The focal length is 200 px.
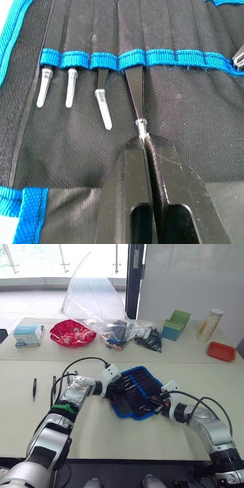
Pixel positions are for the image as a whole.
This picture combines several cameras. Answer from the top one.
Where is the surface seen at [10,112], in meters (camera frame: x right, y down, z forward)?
(-0.055, -0.005, 0.099)

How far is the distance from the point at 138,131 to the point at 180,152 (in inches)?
0.93

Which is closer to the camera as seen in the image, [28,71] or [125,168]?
[125,168]

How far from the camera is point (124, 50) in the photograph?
0.410ft

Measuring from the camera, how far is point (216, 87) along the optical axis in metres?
0.122

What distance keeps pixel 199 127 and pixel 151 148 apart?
3.9 cm

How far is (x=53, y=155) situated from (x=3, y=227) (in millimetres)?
36

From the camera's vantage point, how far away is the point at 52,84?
0.114 metres

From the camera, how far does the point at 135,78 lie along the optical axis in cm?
11.7

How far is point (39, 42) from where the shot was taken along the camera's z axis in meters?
0.124

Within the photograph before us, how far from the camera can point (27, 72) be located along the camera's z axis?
0.112 meters

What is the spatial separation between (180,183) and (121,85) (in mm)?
71

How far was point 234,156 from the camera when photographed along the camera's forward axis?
0.337 ft

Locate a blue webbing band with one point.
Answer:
(166, 59)

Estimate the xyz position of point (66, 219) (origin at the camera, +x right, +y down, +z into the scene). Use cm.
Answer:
(-2.3, 4.0, 8.2)

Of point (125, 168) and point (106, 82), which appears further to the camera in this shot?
point (106, 82)

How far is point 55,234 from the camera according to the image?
79mm

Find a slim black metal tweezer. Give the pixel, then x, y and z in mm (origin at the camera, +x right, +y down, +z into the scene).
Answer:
(135, 89), at (8, -19, 114)

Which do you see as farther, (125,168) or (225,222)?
(225,222)
